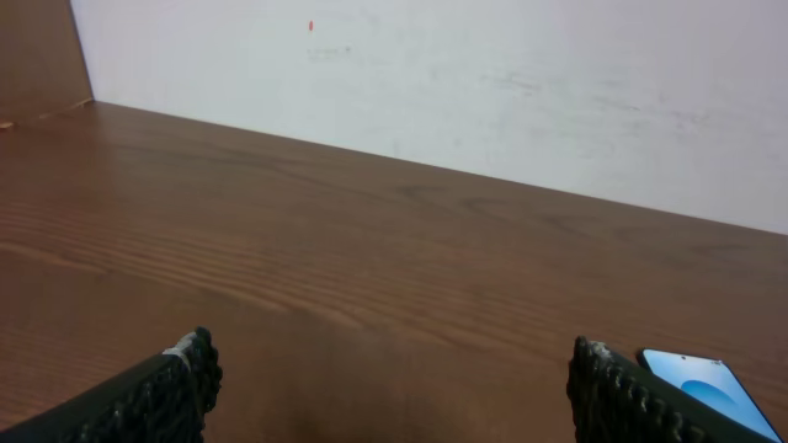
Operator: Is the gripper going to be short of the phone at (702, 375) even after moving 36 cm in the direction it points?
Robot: no
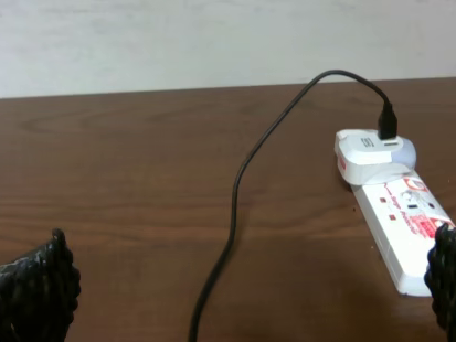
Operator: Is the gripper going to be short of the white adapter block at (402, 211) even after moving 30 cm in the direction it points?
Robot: no
